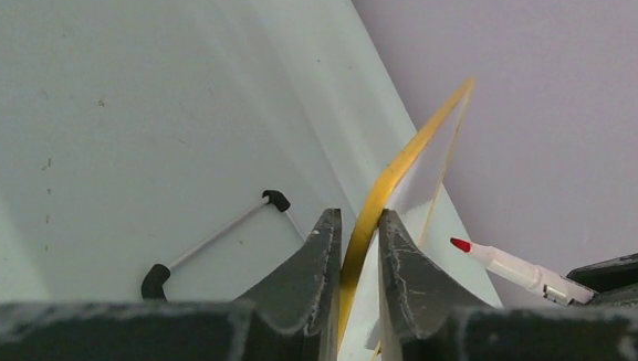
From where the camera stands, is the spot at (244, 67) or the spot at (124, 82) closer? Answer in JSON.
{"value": "spot at (124, 82)"}
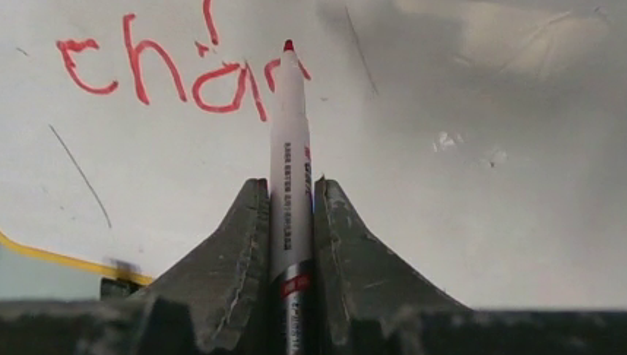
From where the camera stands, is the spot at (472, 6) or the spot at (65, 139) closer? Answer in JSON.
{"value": "spot at (472, 6)"}
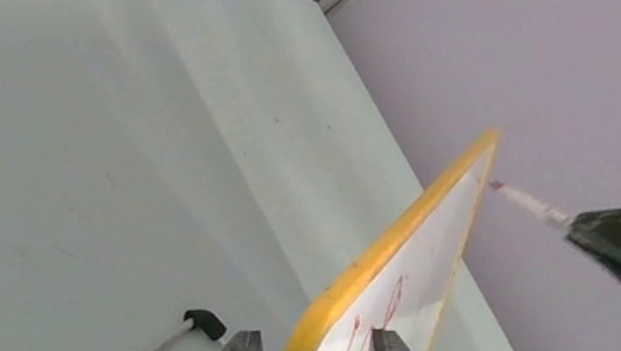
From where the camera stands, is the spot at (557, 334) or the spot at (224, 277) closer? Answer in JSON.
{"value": "spot at (224, 277)"}
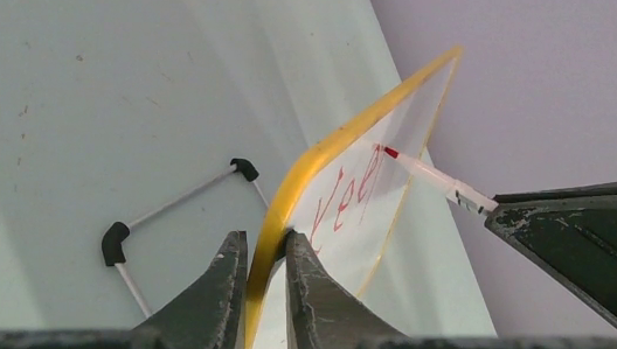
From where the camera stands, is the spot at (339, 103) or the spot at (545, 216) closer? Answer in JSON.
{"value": "spot at (545, 216)"}
